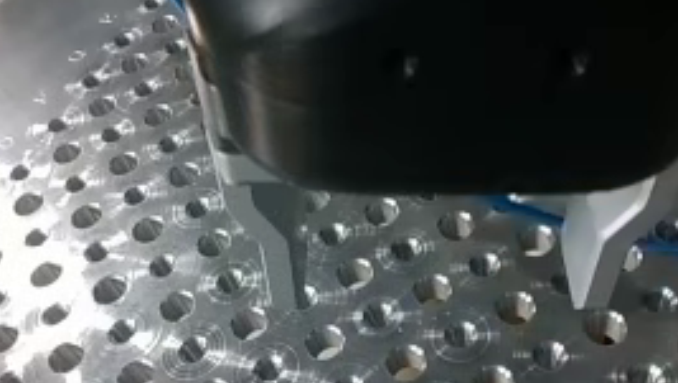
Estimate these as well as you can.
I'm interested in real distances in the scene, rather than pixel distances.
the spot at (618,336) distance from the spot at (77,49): 19.9 cm.
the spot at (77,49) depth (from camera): 27.1 cm.
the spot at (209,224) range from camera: 20.8 cm.
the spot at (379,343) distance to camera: 17.5 cm.
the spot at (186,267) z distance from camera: 20.0 cm.
